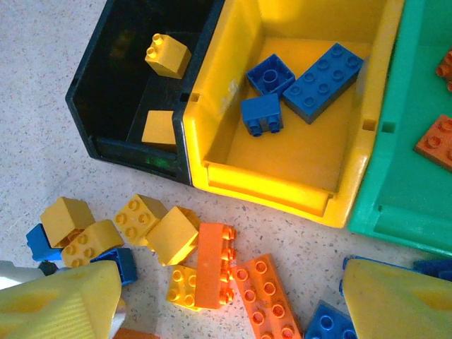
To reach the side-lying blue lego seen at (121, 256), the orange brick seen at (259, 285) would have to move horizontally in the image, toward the left.
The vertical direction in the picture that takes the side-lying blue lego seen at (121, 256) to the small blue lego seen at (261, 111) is up.
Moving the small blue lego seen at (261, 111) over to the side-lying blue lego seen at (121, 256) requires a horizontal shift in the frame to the left.
